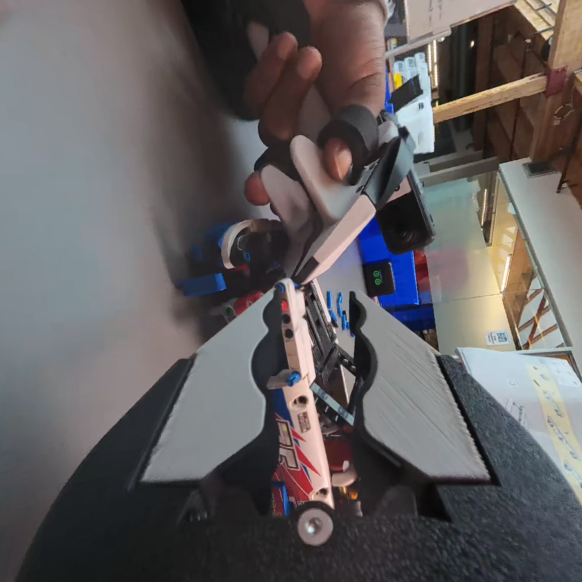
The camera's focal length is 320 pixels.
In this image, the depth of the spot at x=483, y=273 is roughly 452 centimeters.
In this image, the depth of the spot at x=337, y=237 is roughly 18 centimeters.
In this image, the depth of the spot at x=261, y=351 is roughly 10 centimeters.
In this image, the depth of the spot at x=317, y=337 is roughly 20 centimeters.
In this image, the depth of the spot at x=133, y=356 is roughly 14 centimeters.
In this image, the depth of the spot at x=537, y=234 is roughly 454 centimeters.
